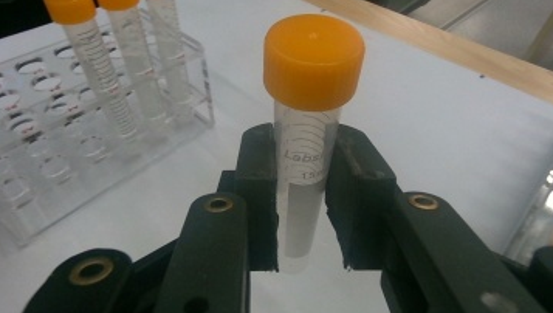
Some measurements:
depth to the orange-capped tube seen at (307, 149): 7.5 cm
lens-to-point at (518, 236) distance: 19.3 cm
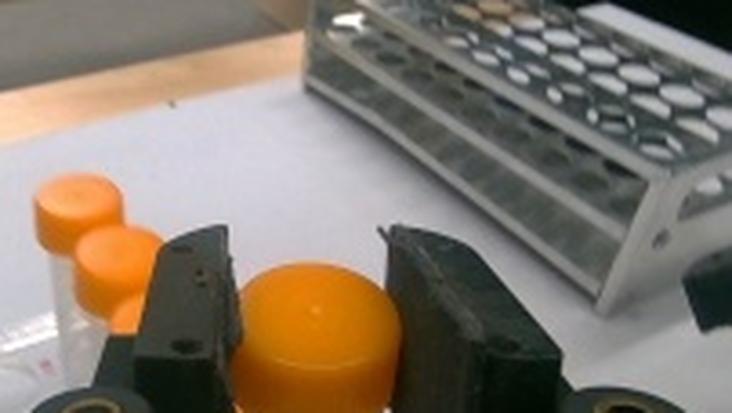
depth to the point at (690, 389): 33.1 cm
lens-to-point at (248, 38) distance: 237.4 cm
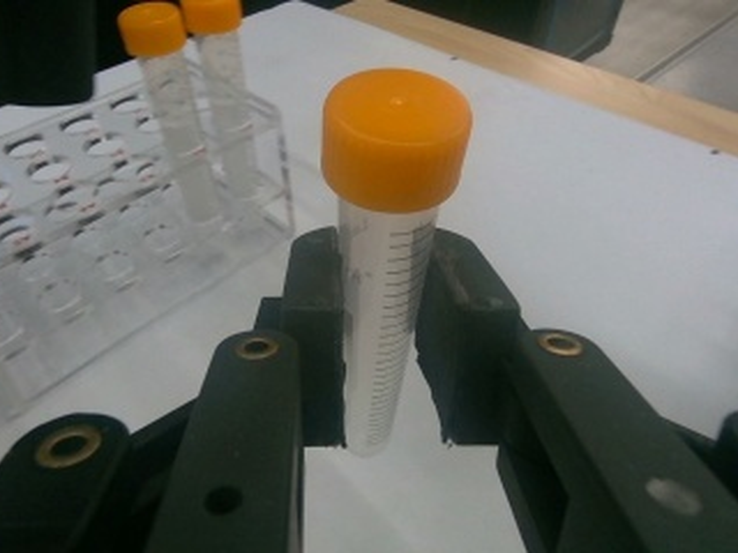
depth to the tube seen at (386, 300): 8.2 cm
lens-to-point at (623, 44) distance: 205.8 cm
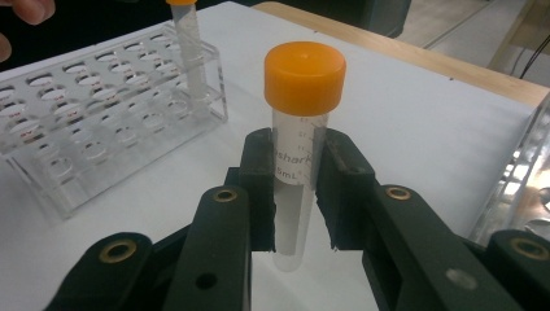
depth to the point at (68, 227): 19.6 cm
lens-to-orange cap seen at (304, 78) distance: 6.2 cm
